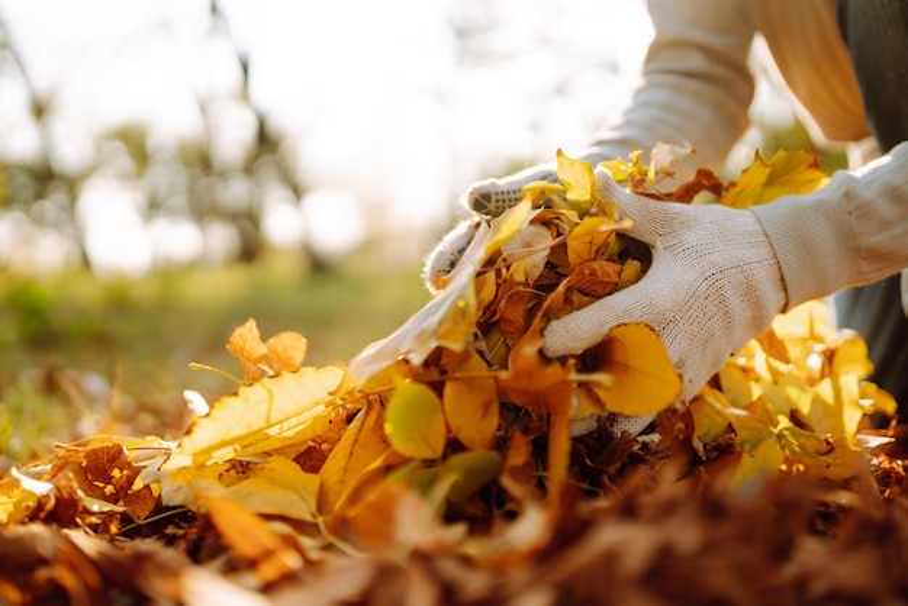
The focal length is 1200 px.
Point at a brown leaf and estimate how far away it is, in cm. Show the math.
Position in the image: (248, 350)
Edge pixels: (242, 325), (257, 377)
Size in pixels = √((257 − 242)² + (377 − 325)²) = 54 px
Real size ≈ 4.3 cm
Distance = focal length × real size ÷ size in pixels = 1200 × 4.3 ÷ 54 = 95.6 cm
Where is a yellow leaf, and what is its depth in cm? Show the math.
Position in the image: (261, 418)
Edge pixels: (163, 467), (343, 373)
Size in pixels = √((343 − 163)² + (467 − 373)²) = 203 px
Real size ≈ 14.0 cm
Distance = focal length × real size ÷ size in pixels = 1200 × 14.0 ÷ 203 = 82.8 cm
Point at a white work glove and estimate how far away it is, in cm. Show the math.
Position in the image: (686, 286)
Edge pixels: (544, 332), (773, 257)
Size in pixels = √((773 − 544)² + (332 − 257)²) = 241 px
Real size ≈ 18.6 cm
Distance = focal length × real size ÷ size in pixels = 1200 × 18.6 ÷ 241 = 92.6 cm
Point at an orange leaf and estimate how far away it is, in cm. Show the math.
Position in the image: (353, 457)
Edge pixels: (322, 512), (380, 406)
Size in pixels = √((380 − 322)² + (512 − 406)²) = 121 px
Real size ≈ 8.2 cm
Distance = focal length × real size ÷ size in pixels = 1200 × 8.2 ÷ 121 = 81.3 cm
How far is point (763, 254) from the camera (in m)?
0.955
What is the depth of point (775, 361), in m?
1.082
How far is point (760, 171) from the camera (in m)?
1.039
